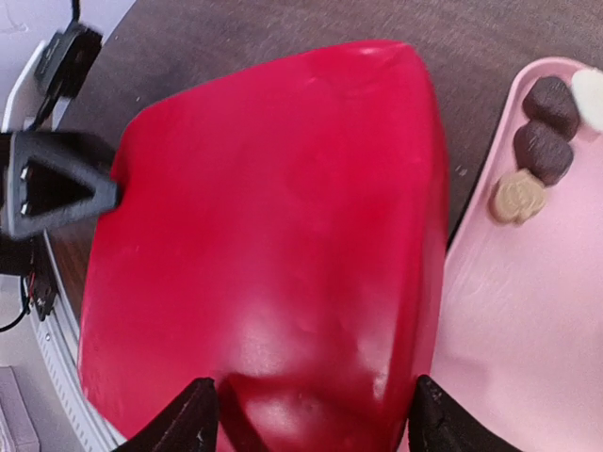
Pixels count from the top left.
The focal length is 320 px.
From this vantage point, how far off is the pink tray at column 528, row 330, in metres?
About 0.119 metres.

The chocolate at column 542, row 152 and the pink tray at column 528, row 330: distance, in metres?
About 0.083 metres.

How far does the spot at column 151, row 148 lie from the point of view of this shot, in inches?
About 6.0 inches.

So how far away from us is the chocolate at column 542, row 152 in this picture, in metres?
About 0.117 metres.

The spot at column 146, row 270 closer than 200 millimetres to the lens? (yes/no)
Yes.

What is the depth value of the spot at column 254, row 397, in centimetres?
About 9.0 centimetres.

